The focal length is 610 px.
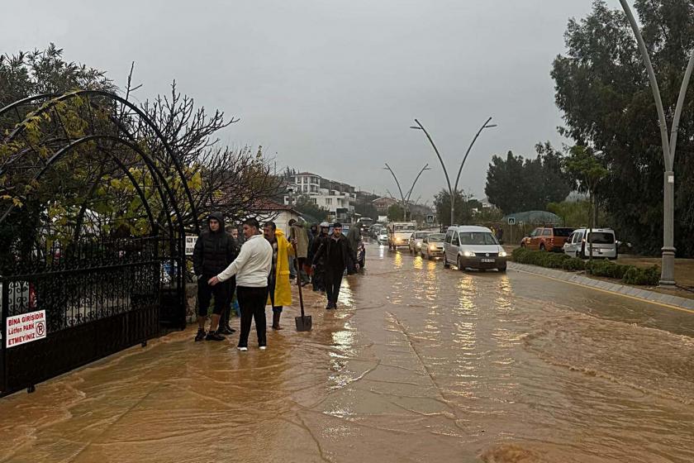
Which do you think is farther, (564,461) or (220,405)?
(220,405)

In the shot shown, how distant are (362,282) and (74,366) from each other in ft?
41.8

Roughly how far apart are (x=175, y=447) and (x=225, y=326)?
15.9 ft

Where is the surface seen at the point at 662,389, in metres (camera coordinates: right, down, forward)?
(3.46, 1.73, 6.73)

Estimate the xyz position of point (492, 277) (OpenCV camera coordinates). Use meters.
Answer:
(4.97, 1.56, 20.89)

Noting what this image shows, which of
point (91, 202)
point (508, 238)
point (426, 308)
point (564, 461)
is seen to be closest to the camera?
point (564, 461)

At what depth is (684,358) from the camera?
8.31 metres

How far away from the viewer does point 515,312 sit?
1255 cm

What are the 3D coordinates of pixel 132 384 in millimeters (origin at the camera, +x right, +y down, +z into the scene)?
(-2335, 1660, 6676)

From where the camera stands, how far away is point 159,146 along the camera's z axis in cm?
1277

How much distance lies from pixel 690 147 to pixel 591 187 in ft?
19.6

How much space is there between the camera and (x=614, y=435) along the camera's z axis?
5.21 meters

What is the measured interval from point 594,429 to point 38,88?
19763 millimetres

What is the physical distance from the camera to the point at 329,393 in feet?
20.9

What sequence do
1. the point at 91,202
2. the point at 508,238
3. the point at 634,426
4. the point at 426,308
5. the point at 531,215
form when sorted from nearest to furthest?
the point at 634,426 → the point at 91,202 → the point at 426,308 → the point at 508,238 → the point at 531,215

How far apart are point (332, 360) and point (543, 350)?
10.2ft

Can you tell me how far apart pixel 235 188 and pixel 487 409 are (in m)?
9.76

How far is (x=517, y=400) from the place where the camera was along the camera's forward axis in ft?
20.4

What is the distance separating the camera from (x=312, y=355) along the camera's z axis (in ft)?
27.0

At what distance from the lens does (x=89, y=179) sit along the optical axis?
9.80 m

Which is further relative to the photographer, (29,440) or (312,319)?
(312,319)

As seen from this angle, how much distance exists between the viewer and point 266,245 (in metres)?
8.20

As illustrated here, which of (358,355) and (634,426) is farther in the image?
(358,355)
